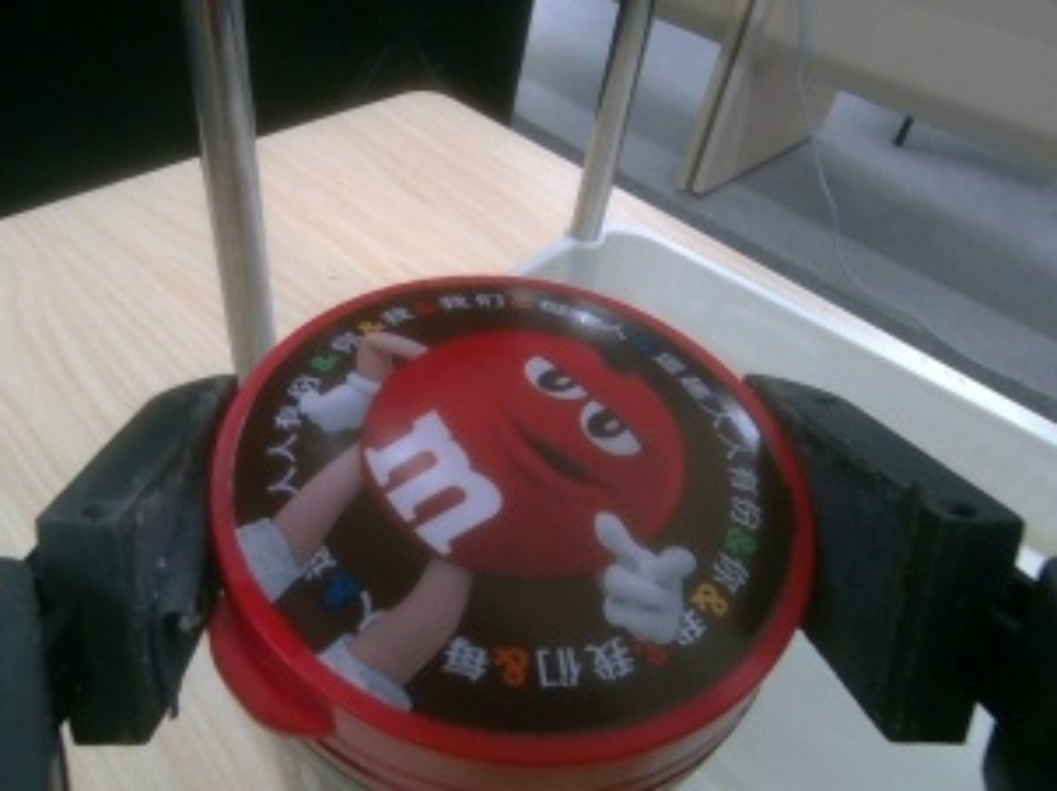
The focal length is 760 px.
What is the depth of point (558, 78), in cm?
211.5
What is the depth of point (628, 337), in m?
0.099
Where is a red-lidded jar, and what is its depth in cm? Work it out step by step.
Location: (516, 509)
Endpoints: (215, 532), (810, 532)
Size in pixels = 810 - 215 = 595 px
Actual size ≈ 6.3 cm
Depth = focal length * actual size / size in pixels = 760 * 6.3 / 595 = 8.0 cm
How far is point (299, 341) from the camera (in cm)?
9.6
